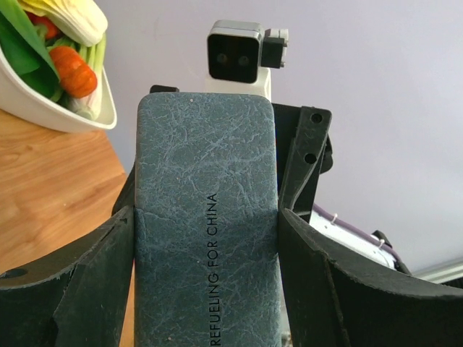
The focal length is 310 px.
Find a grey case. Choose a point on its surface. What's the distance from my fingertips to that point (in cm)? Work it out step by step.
Where the fingertips would meet: at (207, 213), depth ≈ 14.9 cm
Grey case: at (207, 282), depth ≈ 13.0 cm
Ahead = object depth − fingertip depth = 13.0 − 14.9 = -1.9 cm
Right of the fingertips ≈ 0.0 cm
Down from the fingertips ≈ 2.7 cm
Total distance = √(ahead² + right² + down²) = √((-1.9)² + 0.0² + 2.7²) = 3.3 cm
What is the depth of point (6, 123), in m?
0.452
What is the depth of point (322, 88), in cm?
71.1
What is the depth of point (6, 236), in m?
0.381
